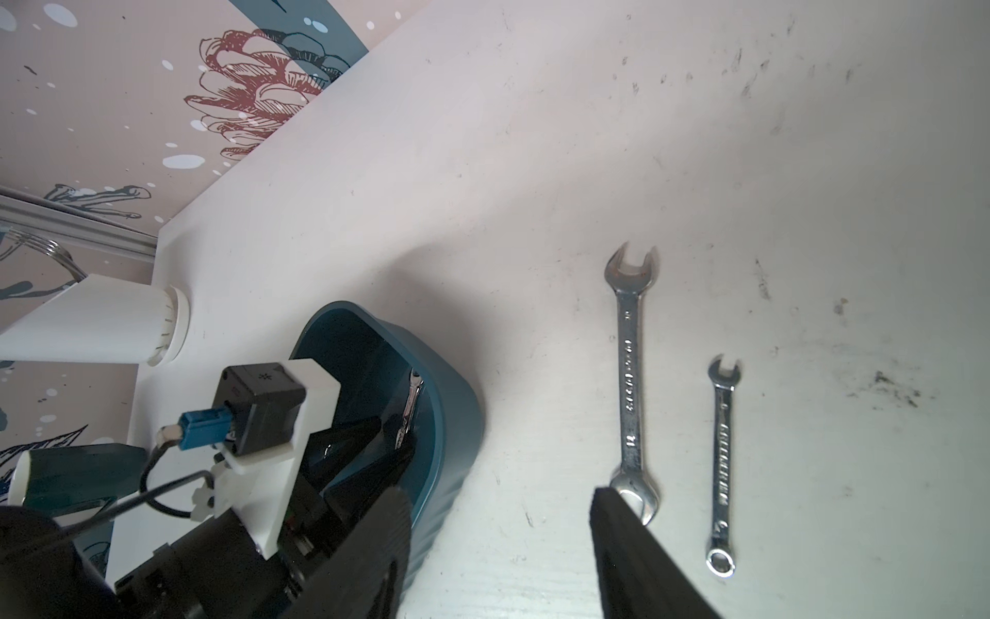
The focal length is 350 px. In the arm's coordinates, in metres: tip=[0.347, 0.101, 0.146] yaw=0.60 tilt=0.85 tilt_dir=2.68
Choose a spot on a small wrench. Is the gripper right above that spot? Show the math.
Small wrench: at (720, 559)
Where the gripper would land: (607, 449)
Offset right in the picture ≈ 0.052 m
Offset up in the picture ≈ -0.046 m
Picture right, in the arm's axes = (cos(yaw), sin(yaw)) = (cos(0.60), sin(0.60)) = (0.825, 0.565)
Picture up, in the arm's axes = (-sin(yaw), cos(yaw)) = (-0.565, 0.825)
Move = offset right · picture right + offset up · picture up = 0.052 · (0.825, 0.565) + (-0.046) · (-0.565, 0.825) = (0.069, -0.009) m
Goal = tip + move = (0.347, 0.101) + (0.069, -0.009) = (0.416, 0.092) m
Length of the move = √(0.069² + (-0.009)²) = 0.070 m
Lined up (within 0.02 m)? 0.070 ≥ 0.02, so no
